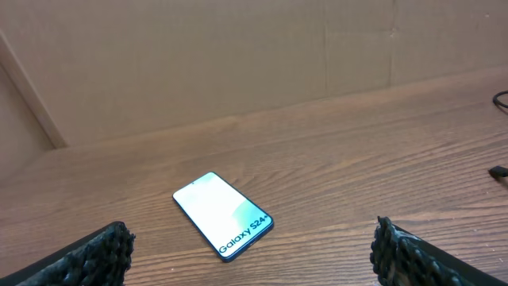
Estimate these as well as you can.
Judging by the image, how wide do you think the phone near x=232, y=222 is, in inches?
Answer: 2.9 in
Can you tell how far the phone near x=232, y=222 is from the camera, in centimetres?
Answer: 31.8 cm
